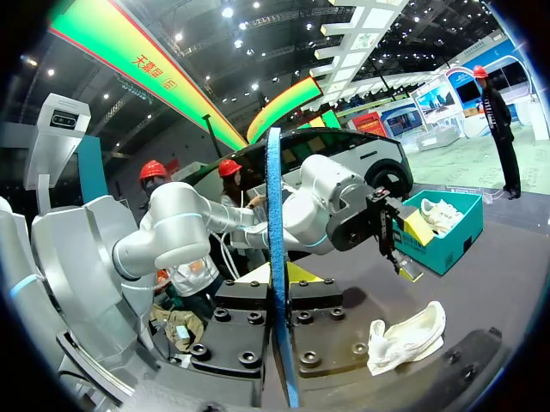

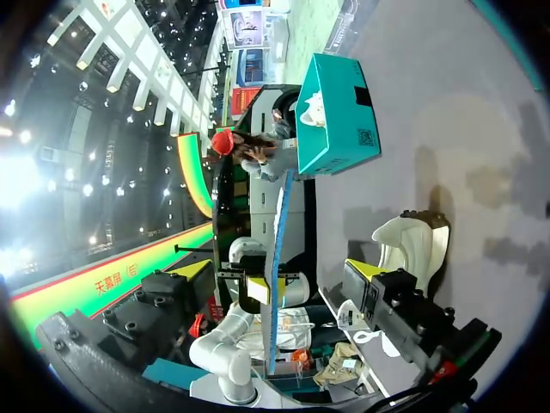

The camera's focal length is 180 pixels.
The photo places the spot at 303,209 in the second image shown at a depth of 2.72 m.
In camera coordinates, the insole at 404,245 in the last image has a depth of 0.20 m.
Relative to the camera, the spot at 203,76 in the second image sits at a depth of 6.34 m.
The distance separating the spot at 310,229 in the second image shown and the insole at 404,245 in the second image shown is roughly 2.57 m.
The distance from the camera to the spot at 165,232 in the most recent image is 6.02 m.
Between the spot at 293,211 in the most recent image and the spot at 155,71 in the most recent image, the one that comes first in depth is the spot at 293,211 in the most recent image.
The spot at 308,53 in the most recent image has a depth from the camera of 2.94 m.
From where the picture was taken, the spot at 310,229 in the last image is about 2.72 m away.
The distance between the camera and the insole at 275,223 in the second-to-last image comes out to 0.09 m.
